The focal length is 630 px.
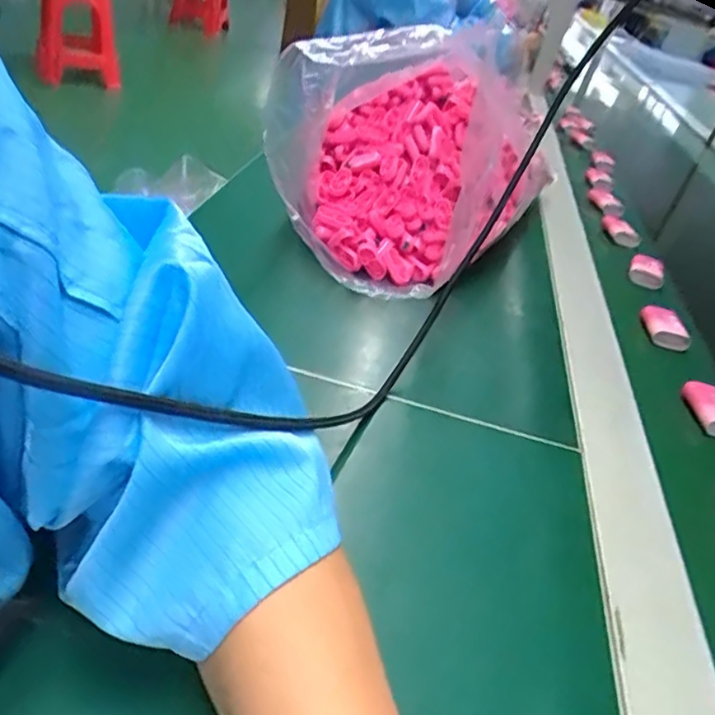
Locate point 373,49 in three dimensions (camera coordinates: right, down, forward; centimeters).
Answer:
(1.3, -24.7, 50.9)

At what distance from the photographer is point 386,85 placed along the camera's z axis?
66.9 centimetres

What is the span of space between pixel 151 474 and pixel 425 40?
458mm

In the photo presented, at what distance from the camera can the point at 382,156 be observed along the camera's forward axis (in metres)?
0.601

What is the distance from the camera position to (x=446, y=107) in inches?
26.23

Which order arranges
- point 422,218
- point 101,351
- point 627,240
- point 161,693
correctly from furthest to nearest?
1. point 627,240
2. point 422,218
3. point 161,693
4. point 101,351

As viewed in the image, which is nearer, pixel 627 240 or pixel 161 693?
pixel 161 693

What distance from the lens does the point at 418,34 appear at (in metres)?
0.530

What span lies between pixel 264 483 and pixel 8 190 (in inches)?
4.98

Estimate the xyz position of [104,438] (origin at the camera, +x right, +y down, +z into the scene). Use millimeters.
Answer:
(-83, 27, 206)

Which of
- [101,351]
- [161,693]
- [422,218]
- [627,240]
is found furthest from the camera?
[627,240]

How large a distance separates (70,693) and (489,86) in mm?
593

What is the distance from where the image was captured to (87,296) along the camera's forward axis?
0.695 feet

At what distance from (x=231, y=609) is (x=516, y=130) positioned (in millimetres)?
526

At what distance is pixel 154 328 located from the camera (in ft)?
0.720

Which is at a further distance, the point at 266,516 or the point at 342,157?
the point at 342,157

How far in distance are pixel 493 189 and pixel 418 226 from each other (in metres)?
0.092

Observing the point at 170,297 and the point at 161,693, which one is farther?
the point at 161,693

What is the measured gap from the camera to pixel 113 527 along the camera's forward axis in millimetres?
212

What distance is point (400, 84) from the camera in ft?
2.174

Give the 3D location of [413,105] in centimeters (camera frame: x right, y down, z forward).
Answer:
(5.7, -25.6, 64.5)

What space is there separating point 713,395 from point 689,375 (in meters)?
0.033

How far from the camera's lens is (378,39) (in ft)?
1.708
